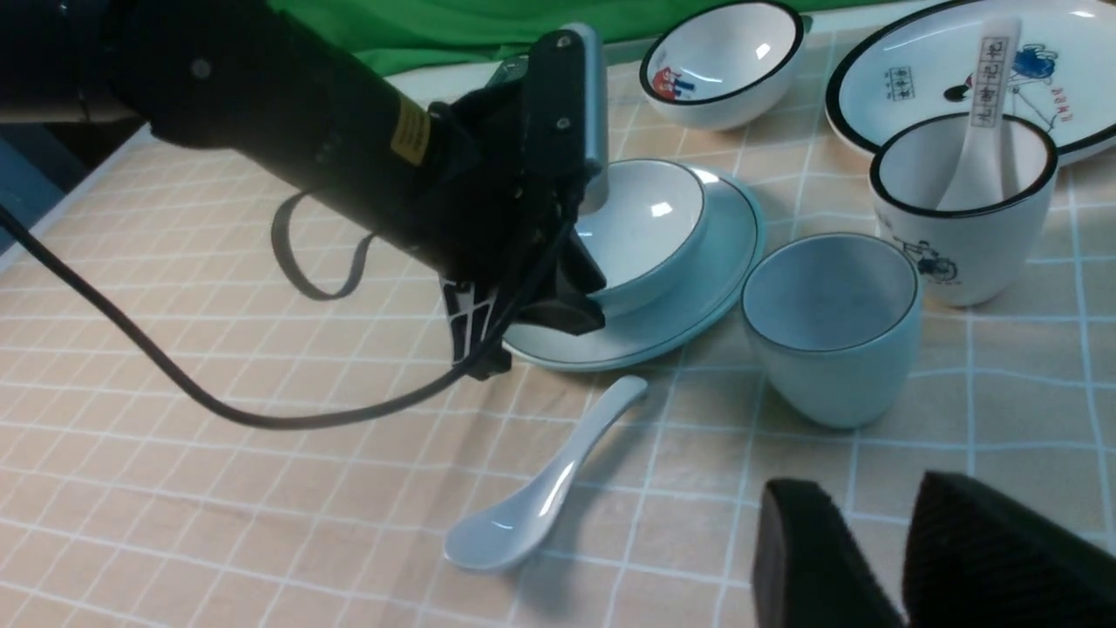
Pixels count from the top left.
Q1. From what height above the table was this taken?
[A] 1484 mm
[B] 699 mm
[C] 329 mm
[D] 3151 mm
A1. C

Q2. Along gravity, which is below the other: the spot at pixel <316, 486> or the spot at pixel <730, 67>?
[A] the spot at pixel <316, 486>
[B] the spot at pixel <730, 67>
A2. A

